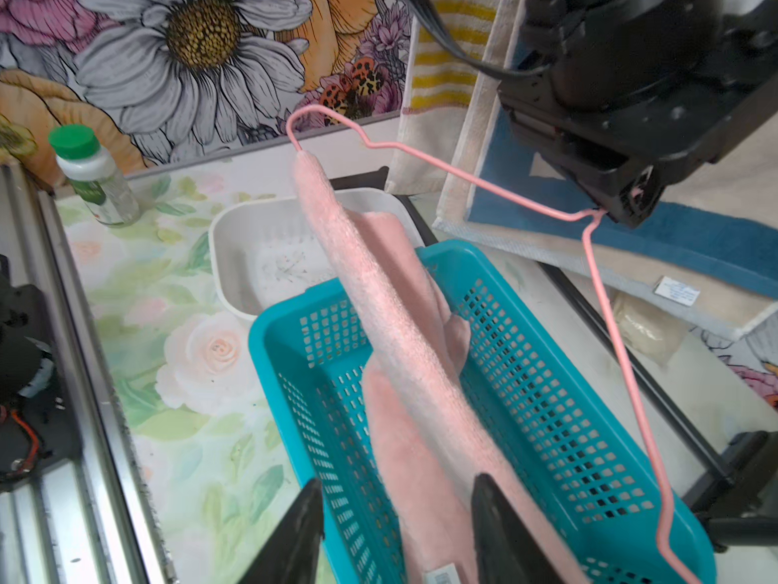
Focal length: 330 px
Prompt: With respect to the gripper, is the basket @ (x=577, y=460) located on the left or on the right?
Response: I'm going with right.

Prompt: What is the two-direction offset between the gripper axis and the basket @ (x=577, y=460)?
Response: The sideways and vertical offset from the gripper's axis to the basket @ (x=577, y=460) is 175 mm right and 193 mm down.

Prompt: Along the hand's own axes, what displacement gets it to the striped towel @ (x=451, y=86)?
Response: It's 52 mm right, 116 mm up and 341 mm forward.

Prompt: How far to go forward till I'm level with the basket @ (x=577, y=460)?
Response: I'd say 168 mm.

